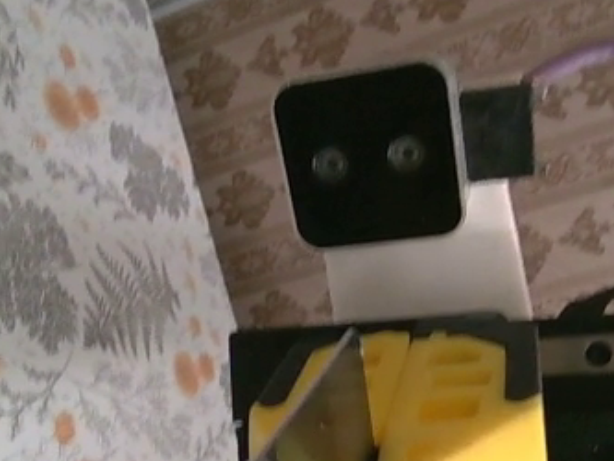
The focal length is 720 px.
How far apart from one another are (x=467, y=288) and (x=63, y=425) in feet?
1.146

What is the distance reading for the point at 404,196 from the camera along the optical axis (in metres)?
0.173

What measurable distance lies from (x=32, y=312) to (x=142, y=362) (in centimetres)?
12.2

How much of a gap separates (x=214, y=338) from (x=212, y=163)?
0.234 metres

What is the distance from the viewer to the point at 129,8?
2.437 ft

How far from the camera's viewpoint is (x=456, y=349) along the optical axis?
14.1 cm

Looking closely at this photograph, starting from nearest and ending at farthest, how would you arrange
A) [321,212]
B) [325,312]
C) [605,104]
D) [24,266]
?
[321,212] < [24,266] < [605,104] < [325,312]

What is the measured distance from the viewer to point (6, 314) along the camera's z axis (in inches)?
17.10

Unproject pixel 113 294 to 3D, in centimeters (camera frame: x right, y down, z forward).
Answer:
(-14.8, 4.9, 55.0)

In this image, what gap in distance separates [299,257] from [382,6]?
280 mm

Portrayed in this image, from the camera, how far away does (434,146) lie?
6.64 inches

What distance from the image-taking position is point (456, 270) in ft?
0.580

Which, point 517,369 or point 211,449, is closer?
point 517,369

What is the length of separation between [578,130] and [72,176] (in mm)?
477

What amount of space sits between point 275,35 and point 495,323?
71.6cm

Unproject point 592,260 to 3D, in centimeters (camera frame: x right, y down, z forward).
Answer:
(28.3, 3.1, 70.4)

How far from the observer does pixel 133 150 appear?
0.655 meters

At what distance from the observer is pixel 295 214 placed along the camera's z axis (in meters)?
0.180

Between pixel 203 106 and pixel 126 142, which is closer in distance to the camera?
pixel 126 142

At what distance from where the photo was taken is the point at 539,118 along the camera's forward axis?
2.391ft

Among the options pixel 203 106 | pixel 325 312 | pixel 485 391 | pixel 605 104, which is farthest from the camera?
pixel 203 106

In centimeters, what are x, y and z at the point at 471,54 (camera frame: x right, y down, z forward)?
(16.8, -17.8, 75.4)

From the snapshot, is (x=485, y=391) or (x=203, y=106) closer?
(x=485, y=391)
